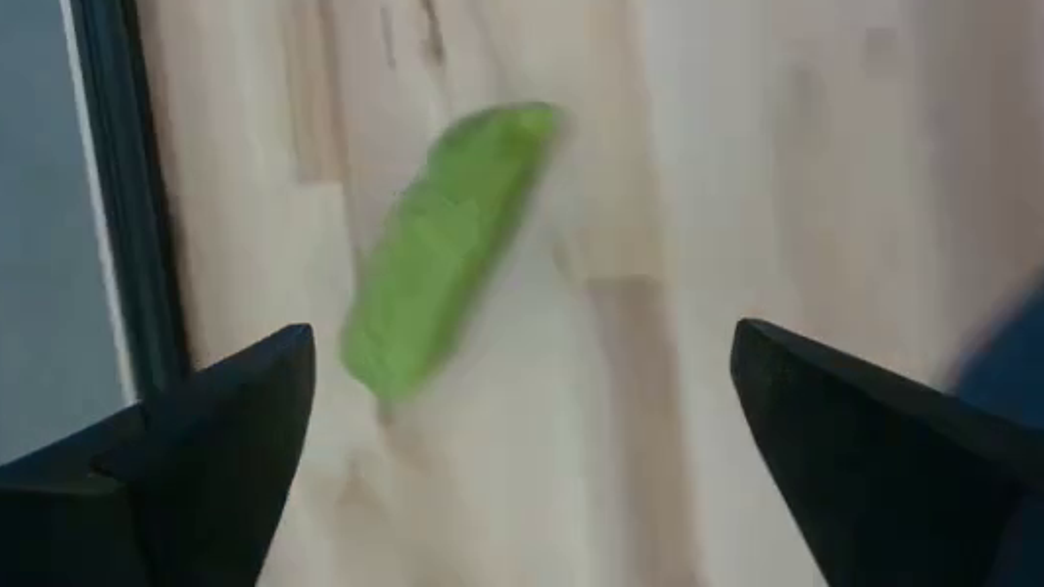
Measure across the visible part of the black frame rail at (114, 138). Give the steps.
Real size ~ 2.8 cm
Endpoints: (92, 142), (152, 132)
Size in the image = sqrt((152 - 92)**2 + (142 - 132)**2) = 61 px
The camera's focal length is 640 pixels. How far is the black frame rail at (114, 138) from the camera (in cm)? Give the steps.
Distance = focal length * real size / size in the image = 640 * 2.8 / 61 = 29.4 cm
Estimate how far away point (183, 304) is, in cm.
30.9
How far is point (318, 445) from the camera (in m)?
0.294
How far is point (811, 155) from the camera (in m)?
0.229
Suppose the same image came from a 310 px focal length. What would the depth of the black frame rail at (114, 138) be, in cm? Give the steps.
Distance = focal length * real size / size in the image = 310 * 2.8 / 61 = 14.2 cm
